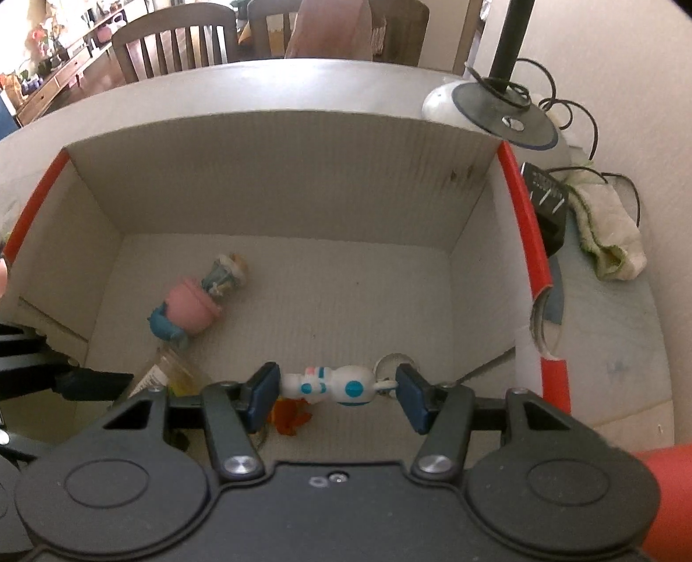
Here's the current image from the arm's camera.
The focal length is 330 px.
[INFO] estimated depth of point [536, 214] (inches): 8.1
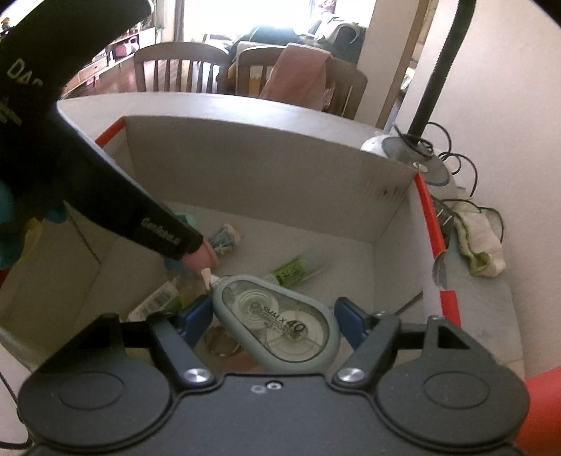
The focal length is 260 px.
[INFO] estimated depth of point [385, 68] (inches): 56.6
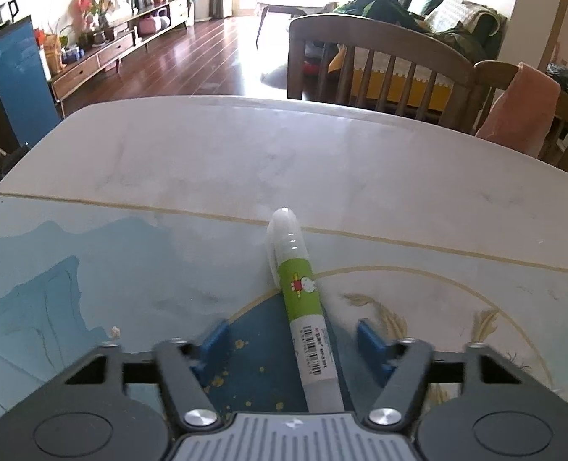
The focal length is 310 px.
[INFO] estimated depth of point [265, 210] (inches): 8.6
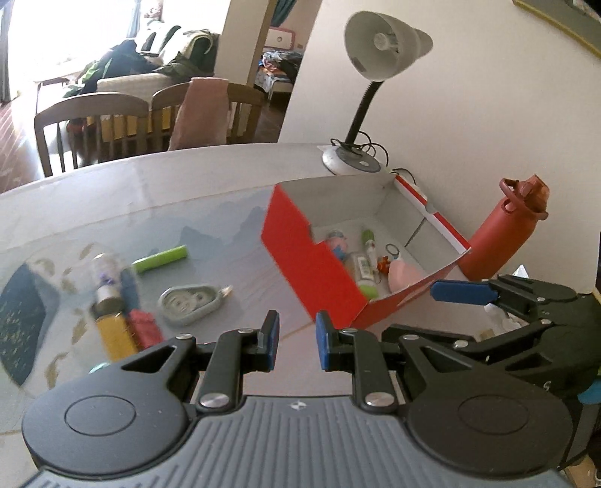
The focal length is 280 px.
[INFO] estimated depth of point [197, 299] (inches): 12.6
